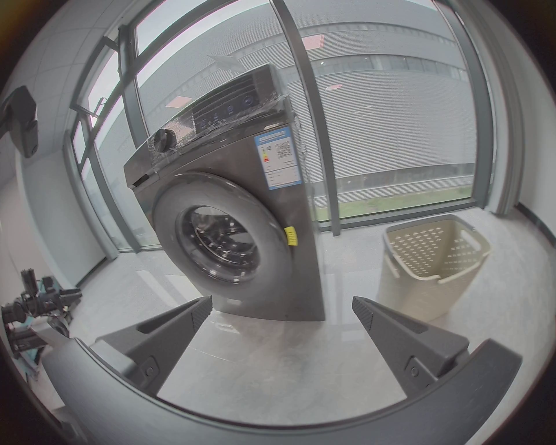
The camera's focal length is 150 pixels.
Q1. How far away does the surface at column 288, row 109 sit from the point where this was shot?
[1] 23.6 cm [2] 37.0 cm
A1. 1

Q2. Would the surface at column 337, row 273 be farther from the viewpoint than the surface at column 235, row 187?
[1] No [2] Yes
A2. 2

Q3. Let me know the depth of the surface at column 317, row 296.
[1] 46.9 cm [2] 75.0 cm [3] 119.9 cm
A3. 1

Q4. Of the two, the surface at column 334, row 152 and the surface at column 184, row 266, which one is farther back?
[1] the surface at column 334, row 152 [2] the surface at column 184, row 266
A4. 1

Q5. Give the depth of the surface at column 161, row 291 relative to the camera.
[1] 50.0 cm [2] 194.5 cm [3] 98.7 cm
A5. 3

